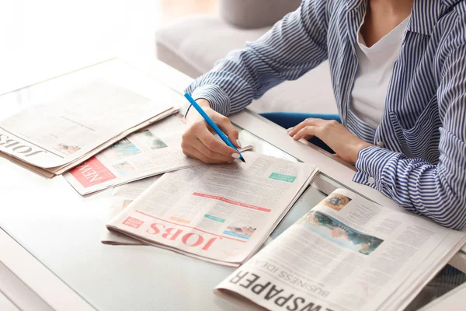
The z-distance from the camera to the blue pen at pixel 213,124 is 1.4 m.
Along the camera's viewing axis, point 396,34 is 1.5 m out.
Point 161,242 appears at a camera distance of 1.2 m.
